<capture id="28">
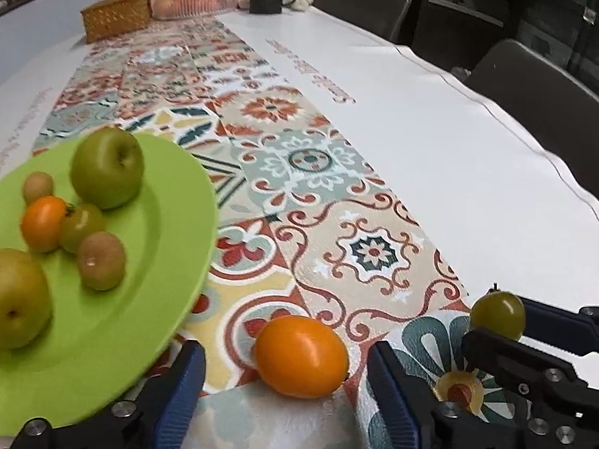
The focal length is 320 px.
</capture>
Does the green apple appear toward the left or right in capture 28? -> left
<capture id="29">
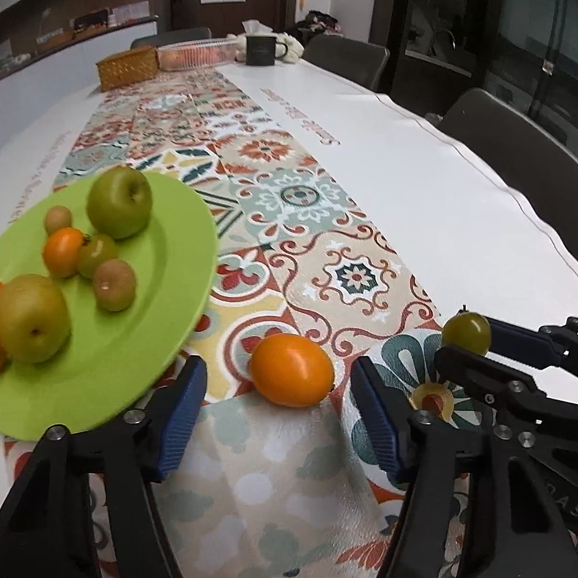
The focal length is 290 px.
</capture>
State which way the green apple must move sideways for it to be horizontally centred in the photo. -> right
